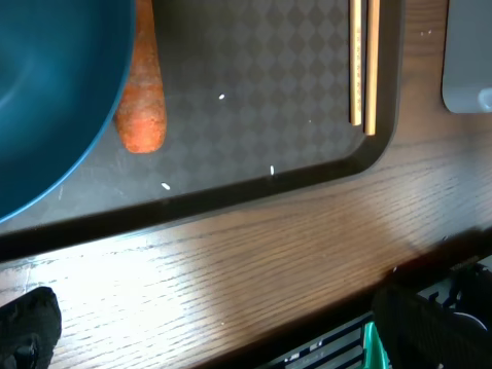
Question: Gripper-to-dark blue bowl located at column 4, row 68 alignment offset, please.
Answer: 10.8 cm left and 5.2 cm up.

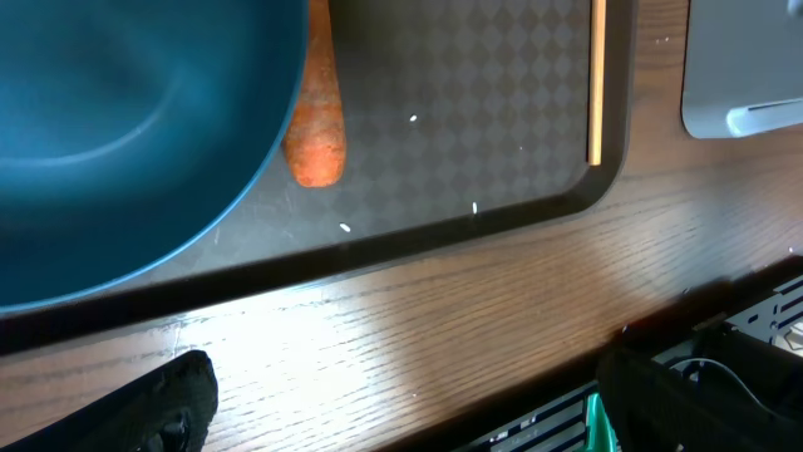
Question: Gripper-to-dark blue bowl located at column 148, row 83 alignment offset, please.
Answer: 10.8 cm left and 5.2 cm up.

